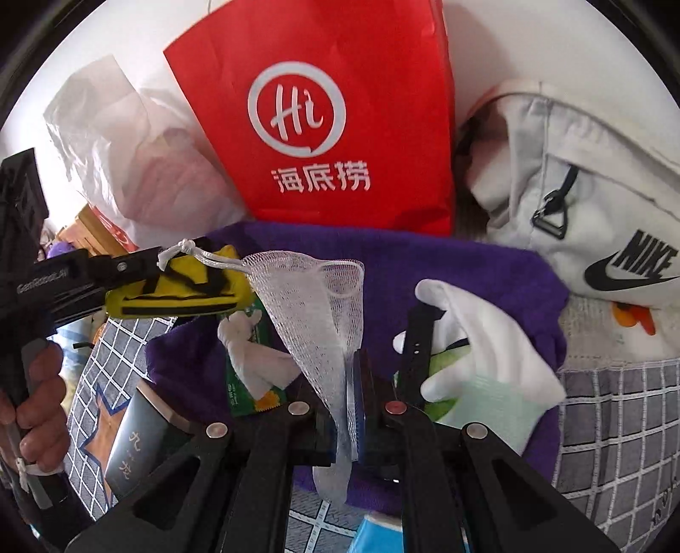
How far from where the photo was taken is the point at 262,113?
0.170 m

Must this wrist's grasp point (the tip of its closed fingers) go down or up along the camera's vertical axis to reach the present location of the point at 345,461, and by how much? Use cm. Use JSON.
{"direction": "down", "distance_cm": 4.2}

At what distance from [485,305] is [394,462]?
0.104 meters

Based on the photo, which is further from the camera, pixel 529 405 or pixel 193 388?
pixel 193 388

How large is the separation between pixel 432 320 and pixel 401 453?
0.130 metres

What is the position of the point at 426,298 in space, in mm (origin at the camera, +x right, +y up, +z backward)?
(60, -6, -187)

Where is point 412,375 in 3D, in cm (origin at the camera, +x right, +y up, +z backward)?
(4.3, -5.6, -16.1)

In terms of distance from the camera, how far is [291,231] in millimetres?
271

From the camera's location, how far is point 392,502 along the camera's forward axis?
0.109m

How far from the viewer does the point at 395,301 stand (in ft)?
0.734

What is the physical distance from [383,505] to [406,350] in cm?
10.5

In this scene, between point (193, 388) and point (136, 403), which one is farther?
point (193, 388)

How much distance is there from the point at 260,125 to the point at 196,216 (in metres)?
0.145

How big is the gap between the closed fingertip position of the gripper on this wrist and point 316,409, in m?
0.048

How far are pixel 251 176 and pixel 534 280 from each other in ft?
0.910

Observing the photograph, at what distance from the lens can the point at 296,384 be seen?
19.6 centimetres

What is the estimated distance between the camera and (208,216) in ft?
0.911

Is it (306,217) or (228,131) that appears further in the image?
(306,217)

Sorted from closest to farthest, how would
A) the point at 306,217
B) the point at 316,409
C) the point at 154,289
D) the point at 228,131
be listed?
the point at 316,409 < the point at 154,289 < the point at 228,131 < the point at 306,217

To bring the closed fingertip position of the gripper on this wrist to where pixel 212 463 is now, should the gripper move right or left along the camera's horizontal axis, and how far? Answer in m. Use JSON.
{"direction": "left", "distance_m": 0.036}

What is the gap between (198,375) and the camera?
0.720ft

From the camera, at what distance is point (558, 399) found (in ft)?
0.365

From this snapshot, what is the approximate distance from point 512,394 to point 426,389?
53mm

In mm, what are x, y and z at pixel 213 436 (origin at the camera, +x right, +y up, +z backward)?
(-39, -44, -62)

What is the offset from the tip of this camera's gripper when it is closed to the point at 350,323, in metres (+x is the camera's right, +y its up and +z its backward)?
(0.002, 0.018, -0.012)

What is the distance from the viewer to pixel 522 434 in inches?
4.44

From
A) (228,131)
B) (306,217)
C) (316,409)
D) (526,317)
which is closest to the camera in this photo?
(316,409)
